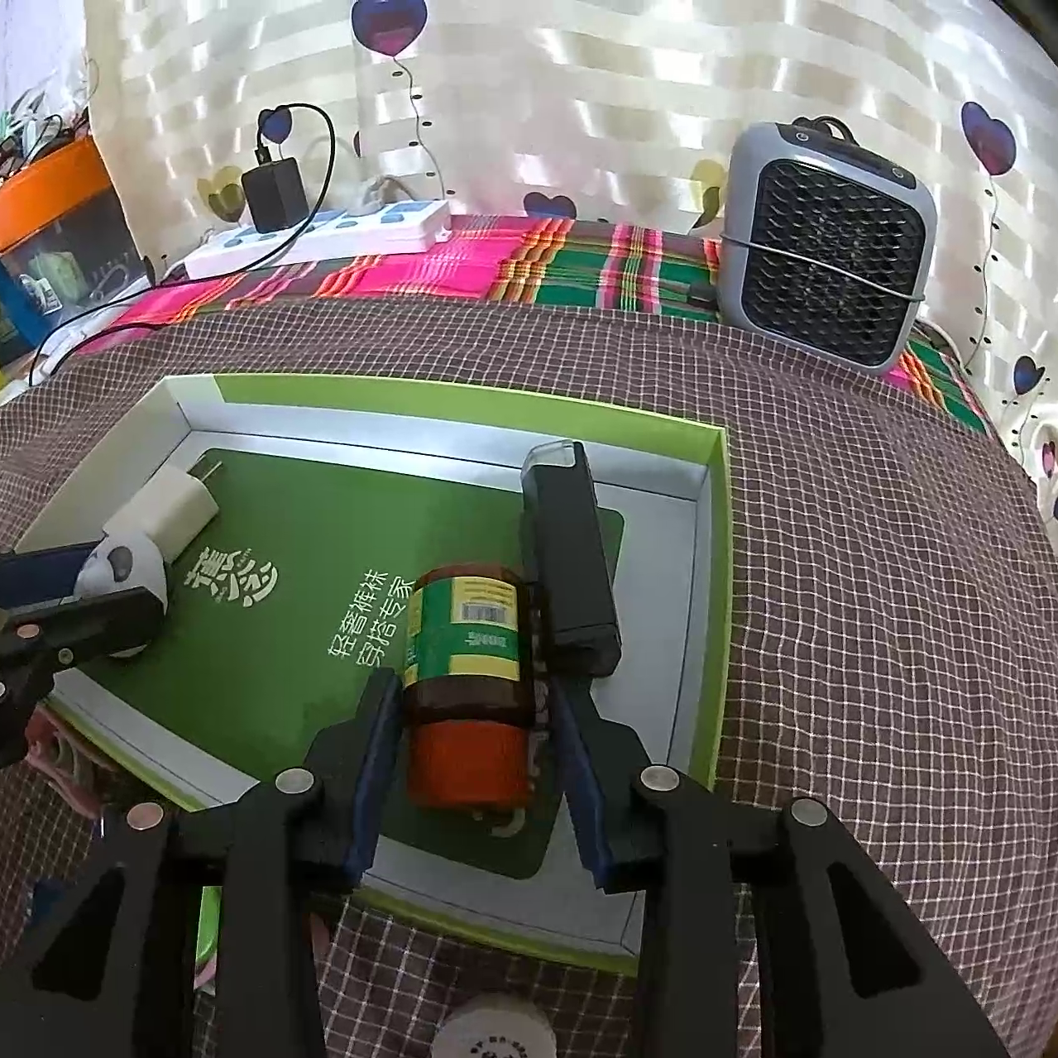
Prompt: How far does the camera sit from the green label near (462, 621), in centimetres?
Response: 11.2 cm.

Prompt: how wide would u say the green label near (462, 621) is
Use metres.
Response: 0.025 m.

